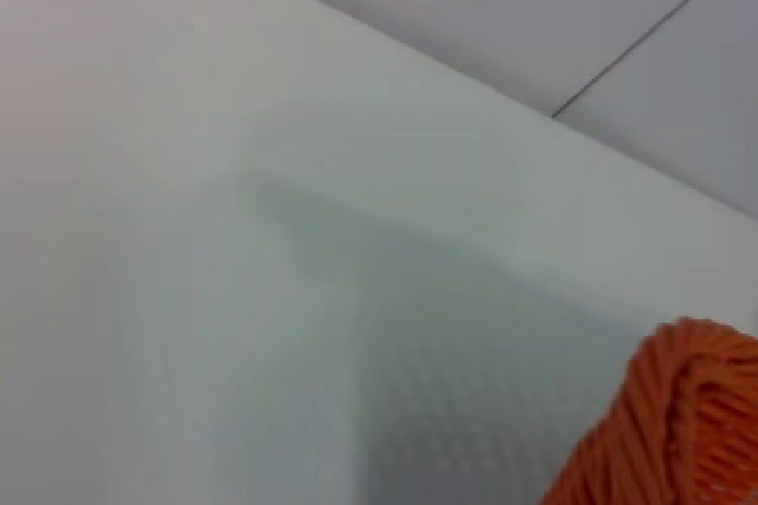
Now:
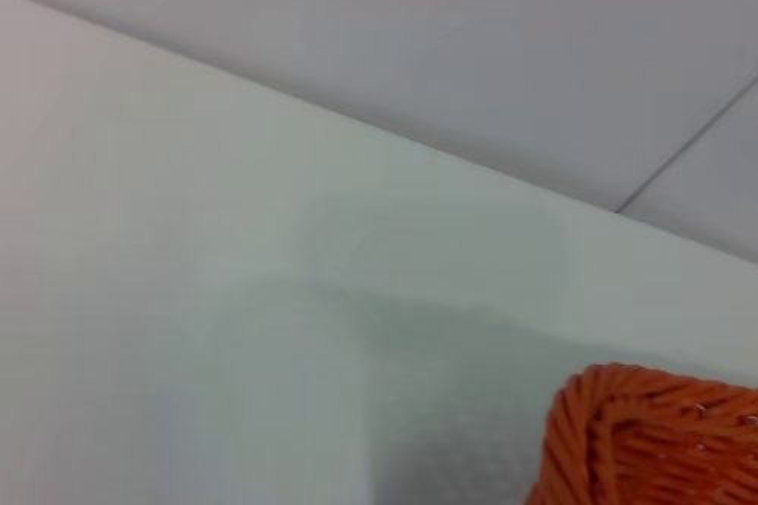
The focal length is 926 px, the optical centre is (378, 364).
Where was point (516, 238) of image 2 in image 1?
[444, 132]
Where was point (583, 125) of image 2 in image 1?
[524, 17]
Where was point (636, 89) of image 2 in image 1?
out of view
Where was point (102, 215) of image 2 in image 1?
out of view
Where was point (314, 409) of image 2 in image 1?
[209, 284]
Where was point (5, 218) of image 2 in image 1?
out of view
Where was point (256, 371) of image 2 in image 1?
[147, 237]
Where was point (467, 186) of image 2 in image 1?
[397, 71]
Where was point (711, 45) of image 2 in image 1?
out of view
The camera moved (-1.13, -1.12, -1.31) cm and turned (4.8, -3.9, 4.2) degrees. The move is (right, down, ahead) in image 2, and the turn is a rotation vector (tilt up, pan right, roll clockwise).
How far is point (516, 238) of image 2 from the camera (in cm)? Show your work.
Same point in image 1: (444, 132)
Lens distortion: small
Without the rotation = (444, 132) rotated by (-4.8, 3.9, -4.2) degrees = (492, 205)
Shift in y = 205 - 238 = -33 px
Pixels from centre = 205 - 364 = -159 px
Depth = (focal length * move down - pixels from centre * move ahead) / shift = (926 * (-1.12) - (-159) * (-1.31)) / (-33) = (-1037.12 - 208.29) / (-33) = -1245.41 / (-33) = 37.7 cm
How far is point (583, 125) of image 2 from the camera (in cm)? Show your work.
Same point in image 1: (524, 17)
Lens distortion: small
Without the rotation = (524, 17) rotated by (-4.8, 3.9, -4.2) degrees = (562, 88)
Shift in y = 88 - 125 = -37 px
Pixels from centre = 88 - 364 = -276 px
Depth = (focal length * move down - pixels from centre * move ahead) / shift = (926 * (-1.12) - (-276) * (-1.31)) / (-37) = (-1037.12 - 361.56) / (-37) = -1398.68 / (-37) = 37.8 cm
